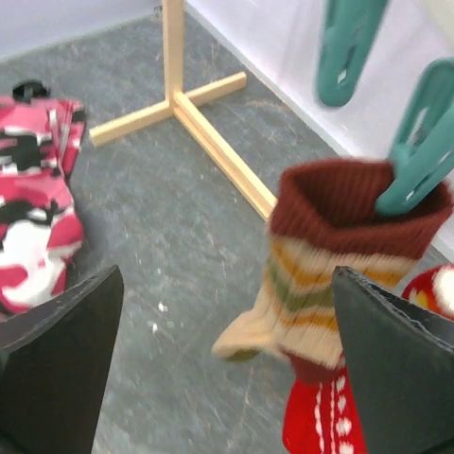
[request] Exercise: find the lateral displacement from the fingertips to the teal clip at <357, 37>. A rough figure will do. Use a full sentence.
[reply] Seen from the wrist camera, the teal clip at <357, 37> is offset from the fingertips by 0.04 m to the right.
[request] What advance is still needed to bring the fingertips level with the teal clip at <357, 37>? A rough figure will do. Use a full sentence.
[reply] Ignoring sideways offset, the teal clip at <357, 37> is ahead of the fingertips along the approach axis by 0.05 m.
